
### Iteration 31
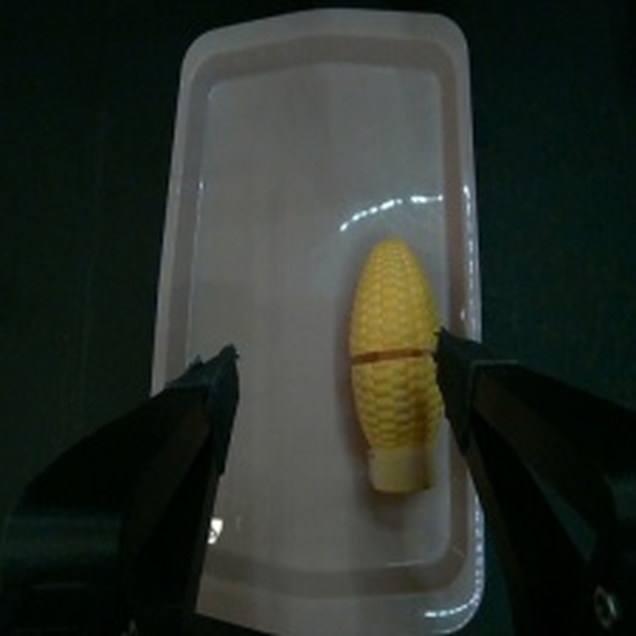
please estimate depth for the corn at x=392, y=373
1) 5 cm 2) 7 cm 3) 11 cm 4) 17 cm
4
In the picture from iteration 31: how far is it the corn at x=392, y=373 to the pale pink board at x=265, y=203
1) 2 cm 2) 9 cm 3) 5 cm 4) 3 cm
2
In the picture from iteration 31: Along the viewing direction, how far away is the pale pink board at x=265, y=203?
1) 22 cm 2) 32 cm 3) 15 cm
1

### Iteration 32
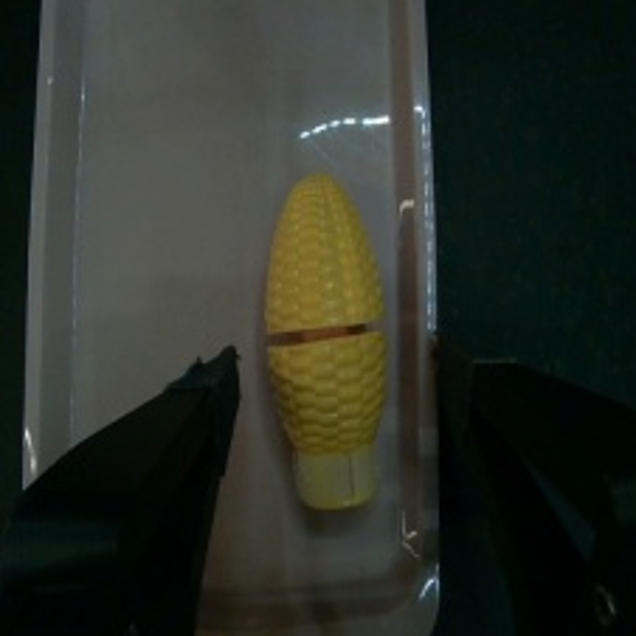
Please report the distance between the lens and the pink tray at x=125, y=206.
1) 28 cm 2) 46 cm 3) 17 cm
3
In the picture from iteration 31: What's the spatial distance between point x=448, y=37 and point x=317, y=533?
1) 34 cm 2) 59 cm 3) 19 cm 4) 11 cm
3

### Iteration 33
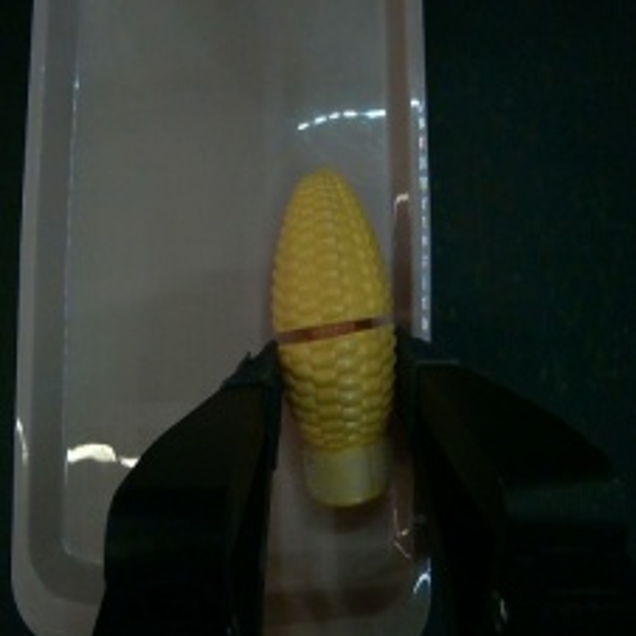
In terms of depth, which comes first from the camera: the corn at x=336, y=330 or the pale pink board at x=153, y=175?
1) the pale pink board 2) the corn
2
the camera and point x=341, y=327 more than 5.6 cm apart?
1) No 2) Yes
2
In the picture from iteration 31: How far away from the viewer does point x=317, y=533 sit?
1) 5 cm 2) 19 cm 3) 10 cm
2
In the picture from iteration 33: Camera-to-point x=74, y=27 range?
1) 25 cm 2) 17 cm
2
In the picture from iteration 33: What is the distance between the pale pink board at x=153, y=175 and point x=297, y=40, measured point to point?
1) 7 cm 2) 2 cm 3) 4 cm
1
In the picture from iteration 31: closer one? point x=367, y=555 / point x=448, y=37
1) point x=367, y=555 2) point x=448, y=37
1
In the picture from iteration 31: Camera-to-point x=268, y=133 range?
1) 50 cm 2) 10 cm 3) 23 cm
3
